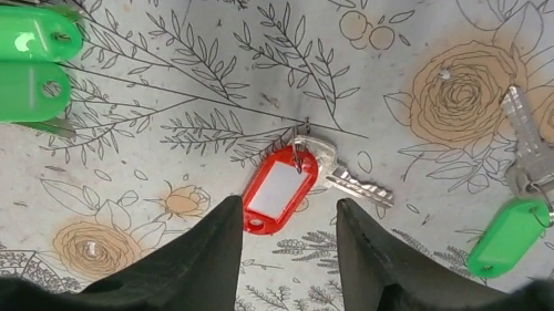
Operator: The green tag near (514,230) sideways from the fingers: how far?
[A] 3.7 in left
[B] 3.7 in right
Robot: B
Operator: What is the remaining forward travel for the fingers to reach the red-tagged key?
[A] 0.8 in
[B] 1.4 in
Robot: A
Operator: Compute the distance along the gripper's forward axis from the finger tips to the green tag near (514,230).
Robot: 0.4 in
